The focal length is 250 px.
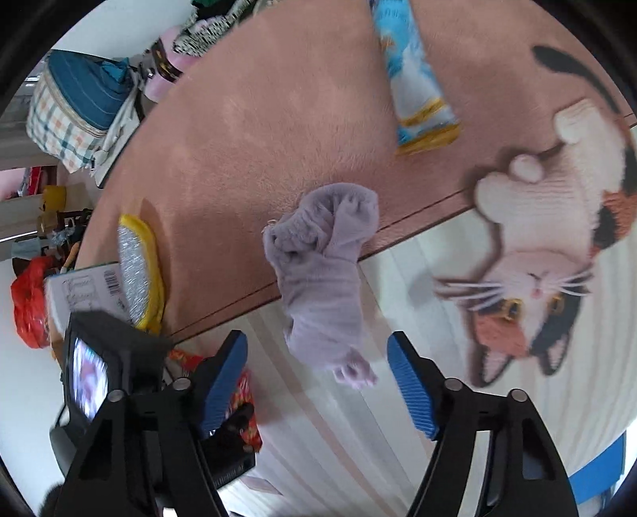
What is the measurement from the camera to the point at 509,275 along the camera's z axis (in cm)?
11.6

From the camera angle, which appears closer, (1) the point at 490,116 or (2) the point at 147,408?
(2) the point at 147,408

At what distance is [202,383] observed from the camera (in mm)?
73

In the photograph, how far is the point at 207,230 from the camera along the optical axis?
0.18 metres

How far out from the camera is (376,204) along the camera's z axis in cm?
11.2

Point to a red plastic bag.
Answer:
(29, 307)

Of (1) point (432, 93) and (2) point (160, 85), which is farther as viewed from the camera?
(2) point (160, 85)

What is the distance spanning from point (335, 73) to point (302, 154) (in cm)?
6.2

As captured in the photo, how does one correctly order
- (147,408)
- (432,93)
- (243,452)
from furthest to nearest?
(243,452), (432,93), (147,408)

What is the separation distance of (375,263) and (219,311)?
129 millimetres

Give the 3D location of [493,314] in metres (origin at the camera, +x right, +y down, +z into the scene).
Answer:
(0.110, 0.034, 0.123)

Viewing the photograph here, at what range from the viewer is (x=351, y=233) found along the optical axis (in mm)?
110

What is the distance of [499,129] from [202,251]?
0.748ft

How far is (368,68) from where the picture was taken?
12.1 centimetres

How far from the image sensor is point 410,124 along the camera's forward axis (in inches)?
4.33

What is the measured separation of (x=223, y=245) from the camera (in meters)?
0.17

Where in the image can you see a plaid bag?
[75, 115]

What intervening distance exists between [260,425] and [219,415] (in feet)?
0.56

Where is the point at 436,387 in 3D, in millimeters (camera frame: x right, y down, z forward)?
(42, 45, 71)
